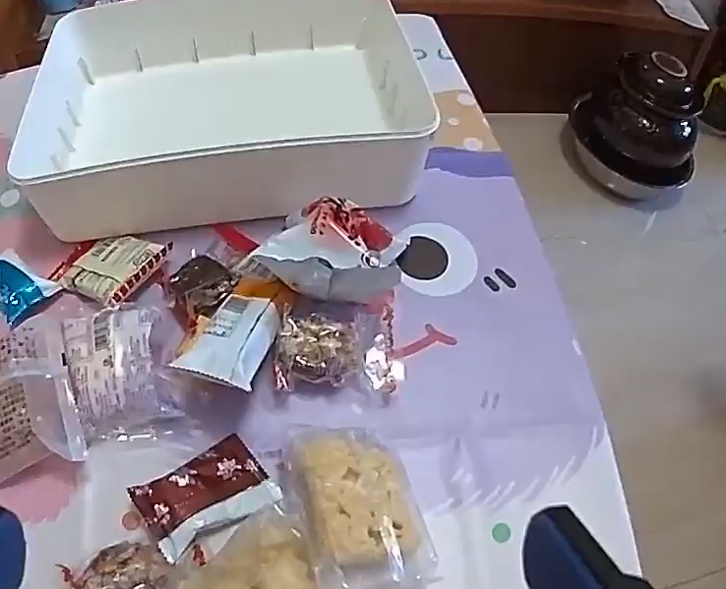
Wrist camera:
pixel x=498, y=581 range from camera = 31.5 cm.
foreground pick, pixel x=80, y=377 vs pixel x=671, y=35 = Pixel x=80, y=377.
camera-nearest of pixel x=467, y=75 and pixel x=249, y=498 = Pixel x=249, y=498.
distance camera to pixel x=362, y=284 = 35.9 cm.
